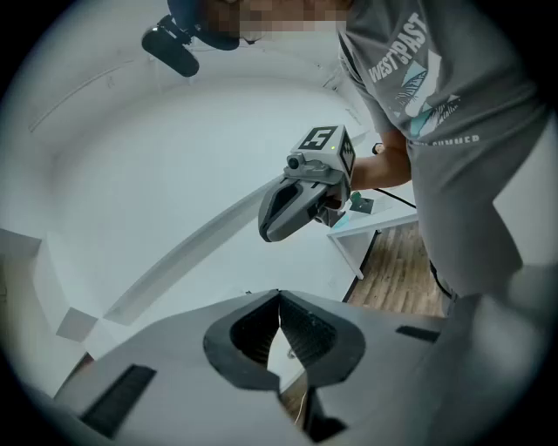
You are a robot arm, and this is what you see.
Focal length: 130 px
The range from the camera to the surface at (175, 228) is 0.637 m.
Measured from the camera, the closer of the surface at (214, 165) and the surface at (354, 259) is the surface at (214, 165).
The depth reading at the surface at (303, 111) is 1.435 m.
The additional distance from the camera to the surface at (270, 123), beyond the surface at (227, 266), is 0.241 m.
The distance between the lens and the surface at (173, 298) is 0.666 m.
